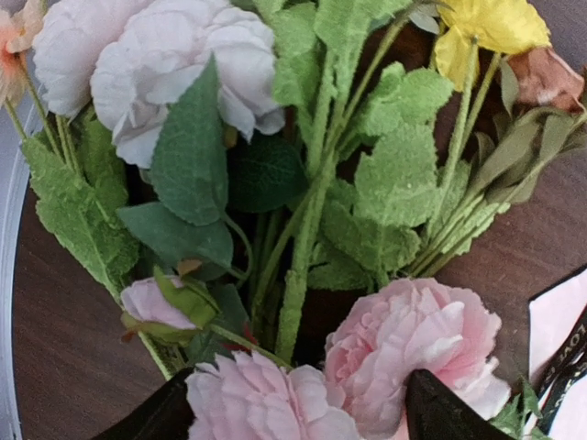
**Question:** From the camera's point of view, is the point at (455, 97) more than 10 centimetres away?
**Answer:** Yes.

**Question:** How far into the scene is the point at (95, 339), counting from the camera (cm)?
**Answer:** Depth: 13.5 centimetres.

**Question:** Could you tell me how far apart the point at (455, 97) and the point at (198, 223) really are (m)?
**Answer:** Estimated: 0.144 metres.

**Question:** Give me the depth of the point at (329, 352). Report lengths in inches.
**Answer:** Approximately 3.7 inches.

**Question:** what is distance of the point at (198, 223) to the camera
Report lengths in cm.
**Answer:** 9.7 centimetres.

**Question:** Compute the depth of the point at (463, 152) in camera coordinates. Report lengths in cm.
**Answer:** About 14.2 centimetres from the camera.

